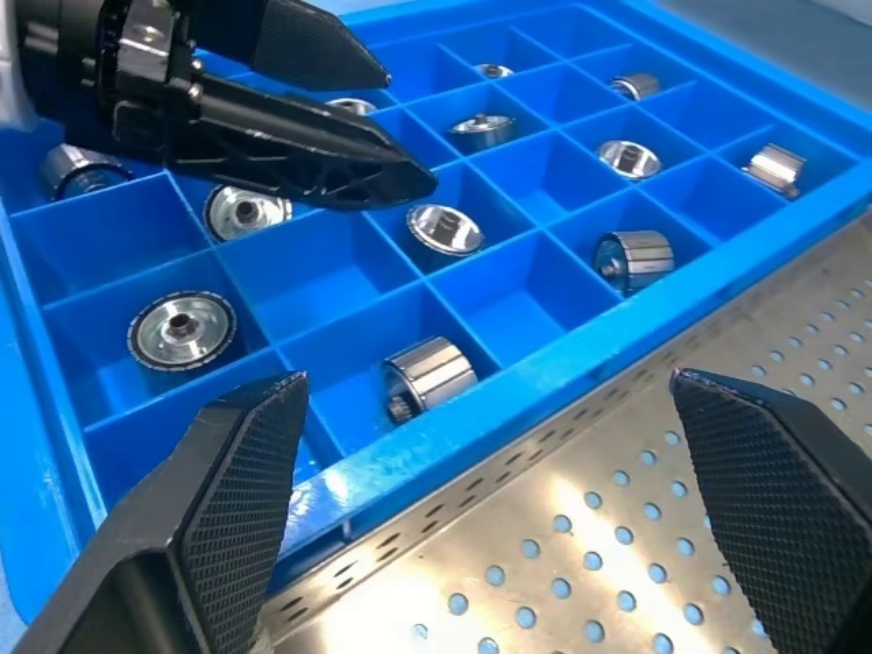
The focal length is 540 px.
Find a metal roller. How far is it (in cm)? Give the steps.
Location: (428, 374)
Edge pixels: (387, 394), (463, 356)
Apparent size = sqrt((463 - 387)**2 + (394 - 356)**2) = 85 px
Real size ~ 3.0 cm
Depth = focal length * real size / apparent size = 540 * 3.0 / 85 = 19.1 cm
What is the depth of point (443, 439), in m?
0.137
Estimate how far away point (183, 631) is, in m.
0.060
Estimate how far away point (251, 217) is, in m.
0.222
